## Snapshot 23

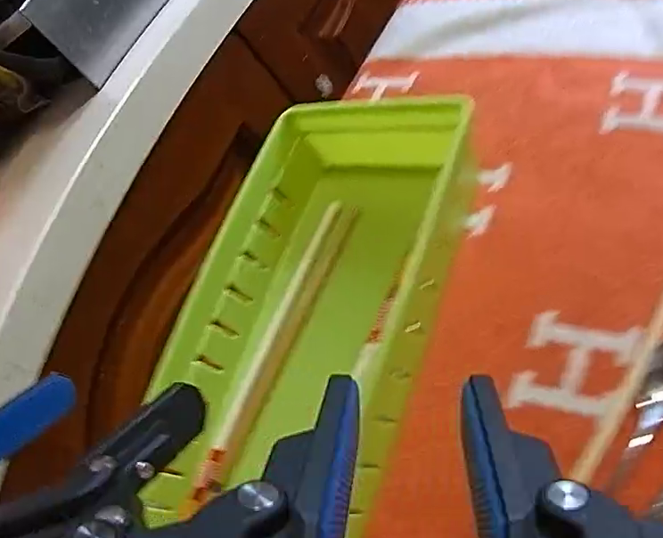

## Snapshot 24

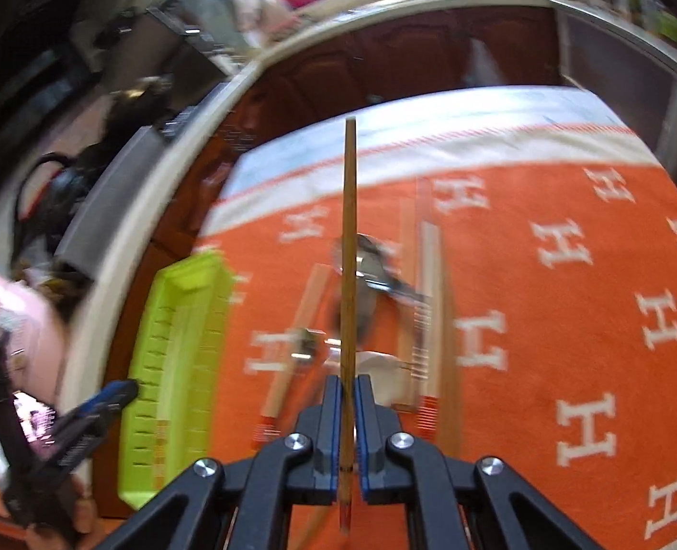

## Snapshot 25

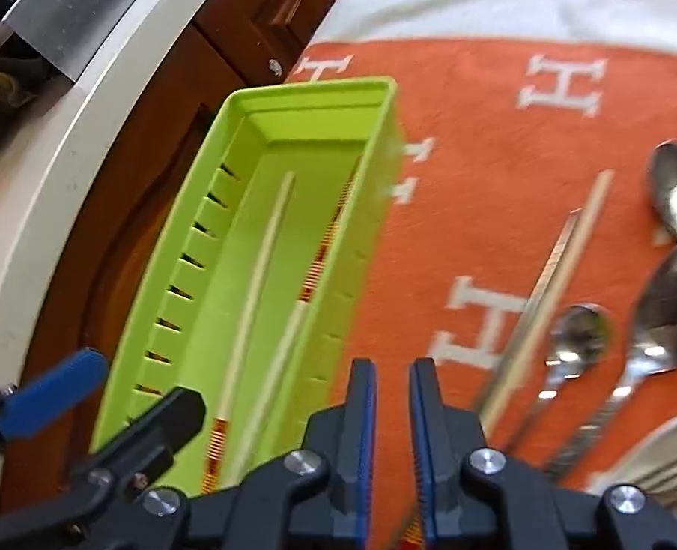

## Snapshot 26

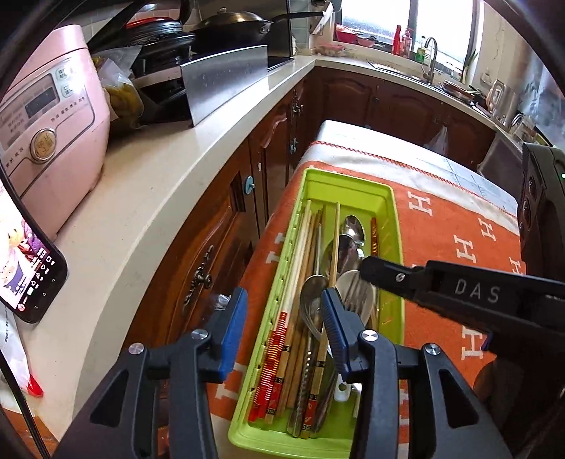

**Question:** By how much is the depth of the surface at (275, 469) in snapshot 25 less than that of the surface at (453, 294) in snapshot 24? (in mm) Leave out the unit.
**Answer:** 136

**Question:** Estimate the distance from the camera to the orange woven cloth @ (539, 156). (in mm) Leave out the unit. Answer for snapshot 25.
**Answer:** 216

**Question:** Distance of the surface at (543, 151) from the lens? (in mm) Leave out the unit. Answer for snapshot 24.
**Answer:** 247

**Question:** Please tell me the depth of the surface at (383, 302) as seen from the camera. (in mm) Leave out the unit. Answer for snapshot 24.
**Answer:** 237

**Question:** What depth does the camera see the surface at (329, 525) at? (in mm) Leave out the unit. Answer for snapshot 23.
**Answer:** 78

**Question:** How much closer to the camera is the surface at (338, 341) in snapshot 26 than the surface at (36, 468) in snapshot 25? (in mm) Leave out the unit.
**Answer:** 219

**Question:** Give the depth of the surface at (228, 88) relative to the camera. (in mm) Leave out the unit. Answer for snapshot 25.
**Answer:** 416

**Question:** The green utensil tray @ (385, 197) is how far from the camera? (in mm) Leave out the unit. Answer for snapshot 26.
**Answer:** 260

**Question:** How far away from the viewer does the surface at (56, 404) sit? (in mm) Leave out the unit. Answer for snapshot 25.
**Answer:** 162

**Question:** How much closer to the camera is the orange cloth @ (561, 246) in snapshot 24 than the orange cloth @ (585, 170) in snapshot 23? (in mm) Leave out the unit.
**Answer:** 53

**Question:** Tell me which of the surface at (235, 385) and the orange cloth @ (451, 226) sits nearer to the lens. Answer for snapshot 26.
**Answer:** surface at (235, 385)

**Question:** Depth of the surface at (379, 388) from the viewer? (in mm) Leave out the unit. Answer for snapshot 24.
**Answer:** 186

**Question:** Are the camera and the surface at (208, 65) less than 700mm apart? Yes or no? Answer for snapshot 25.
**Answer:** yes

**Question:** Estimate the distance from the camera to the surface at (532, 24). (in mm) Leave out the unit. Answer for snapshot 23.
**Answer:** 311

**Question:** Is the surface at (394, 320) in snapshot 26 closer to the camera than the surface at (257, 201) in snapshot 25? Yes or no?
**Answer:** yes

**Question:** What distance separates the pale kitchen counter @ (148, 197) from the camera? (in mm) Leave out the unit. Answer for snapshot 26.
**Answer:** 163

